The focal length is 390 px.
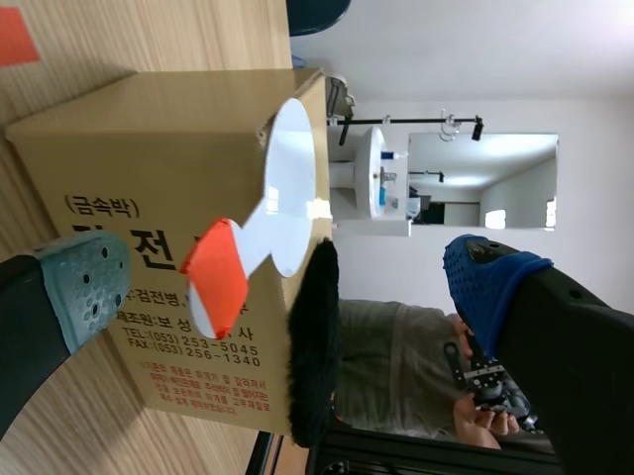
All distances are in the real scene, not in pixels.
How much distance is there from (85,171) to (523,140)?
250.4cm

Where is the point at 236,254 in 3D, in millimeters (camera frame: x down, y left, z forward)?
(5, 24, 106)

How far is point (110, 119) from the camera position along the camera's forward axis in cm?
14.4

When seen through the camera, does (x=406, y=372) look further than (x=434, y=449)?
Yes

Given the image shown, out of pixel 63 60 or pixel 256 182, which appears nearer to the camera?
pixel 256 182

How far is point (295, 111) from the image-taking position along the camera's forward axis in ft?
0.494

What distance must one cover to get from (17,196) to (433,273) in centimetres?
236.2

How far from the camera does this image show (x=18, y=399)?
0.074 meters

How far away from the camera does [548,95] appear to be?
2.122 meters

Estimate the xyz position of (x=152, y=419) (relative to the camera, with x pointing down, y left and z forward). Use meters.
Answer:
(0.122, 0.113, 0.254)

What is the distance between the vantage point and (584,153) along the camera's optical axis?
2142 millimetres

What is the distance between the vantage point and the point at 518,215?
2397mm

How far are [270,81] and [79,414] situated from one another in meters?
0.195

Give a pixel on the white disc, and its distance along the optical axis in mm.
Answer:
(290,178), 151 mm

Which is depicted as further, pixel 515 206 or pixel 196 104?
pixel 515 206

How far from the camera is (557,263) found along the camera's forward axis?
219.3cm

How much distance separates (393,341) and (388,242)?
4.063 ft

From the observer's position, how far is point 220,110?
145 mm
